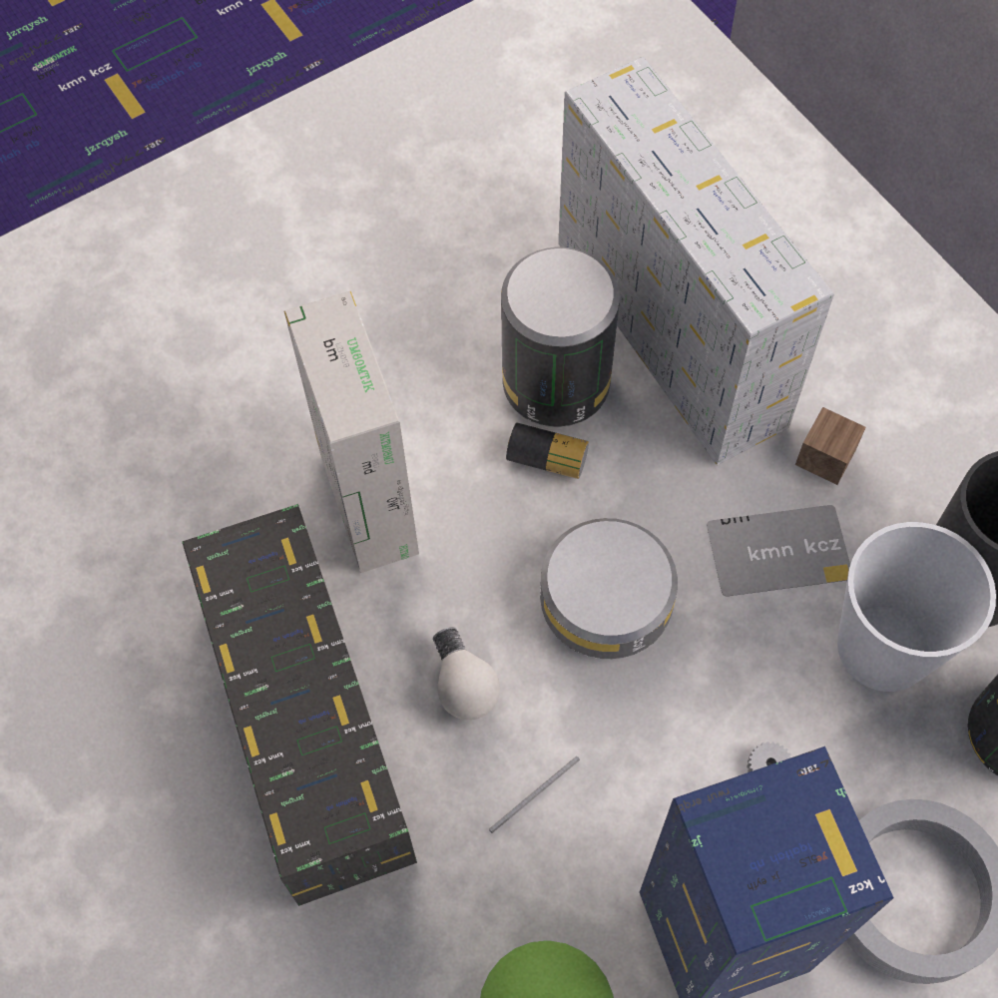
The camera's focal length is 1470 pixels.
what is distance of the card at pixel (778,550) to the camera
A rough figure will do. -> Roughly 0.95m.
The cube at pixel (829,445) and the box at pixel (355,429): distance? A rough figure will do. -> I get 0.33m.
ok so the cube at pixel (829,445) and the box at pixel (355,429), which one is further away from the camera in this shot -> That's the cube.
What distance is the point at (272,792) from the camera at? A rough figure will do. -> Close to 0.81m.
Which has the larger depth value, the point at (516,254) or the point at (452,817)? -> Looks like the point at (516,254).
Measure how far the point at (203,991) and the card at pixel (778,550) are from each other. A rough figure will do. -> I'd say 0.44m.
